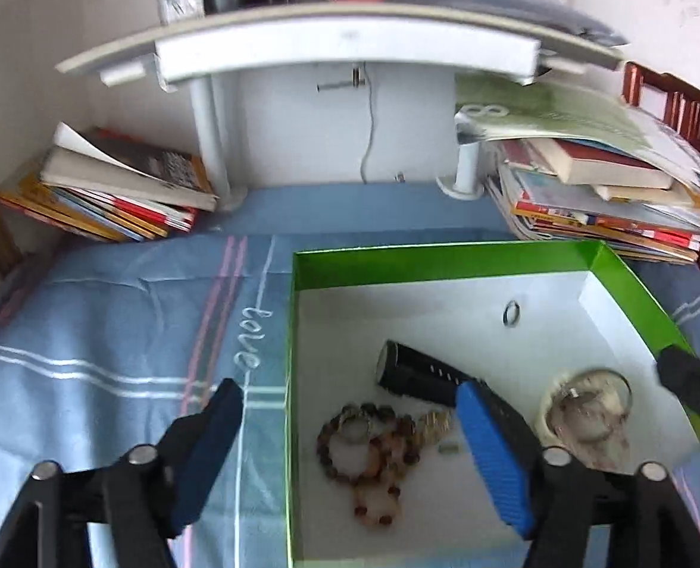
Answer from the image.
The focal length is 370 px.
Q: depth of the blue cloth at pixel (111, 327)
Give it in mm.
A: 300
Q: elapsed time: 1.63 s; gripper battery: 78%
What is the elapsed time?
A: The elapsed time is 1.63 s.
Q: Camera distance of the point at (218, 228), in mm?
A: 436
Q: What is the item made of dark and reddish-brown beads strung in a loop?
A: A beaded bracelet
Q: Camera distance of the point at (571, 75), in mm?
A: 444
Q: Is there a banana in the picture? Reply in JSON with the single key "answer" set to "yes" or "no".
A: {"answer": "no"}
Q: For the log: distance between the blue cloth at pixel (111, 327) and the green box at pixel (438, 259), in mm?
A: 307
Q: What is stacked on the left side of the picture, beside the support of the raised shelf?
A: It is a pile of books and magazines.
